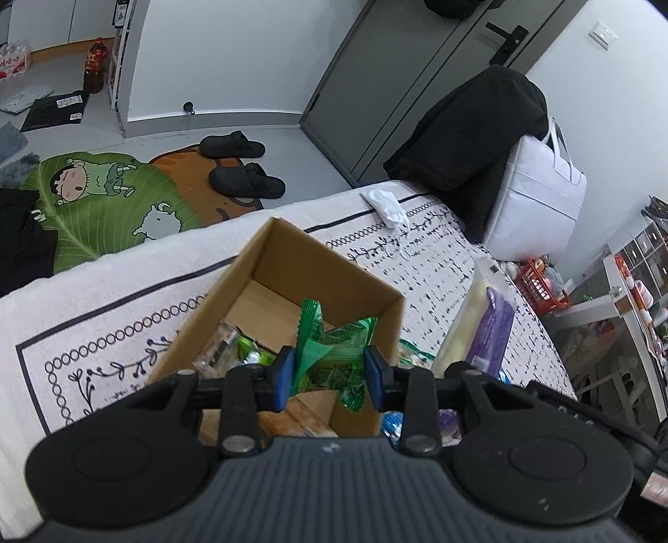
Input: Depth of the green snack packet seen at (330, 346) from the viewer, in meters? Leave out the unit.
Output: 0.136
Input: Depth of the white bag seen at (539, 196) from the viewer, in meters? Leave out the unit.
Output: 0.548
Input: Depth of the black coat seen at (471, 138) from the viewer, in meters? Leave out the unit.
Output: 0.522
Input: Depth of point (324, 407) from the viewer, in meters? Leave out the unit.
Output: 0.288
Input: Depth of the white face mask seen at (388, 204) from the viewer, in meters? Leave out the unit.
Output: 0.482
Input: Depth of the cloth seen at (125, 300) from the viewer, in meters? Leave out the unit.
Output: 0.255
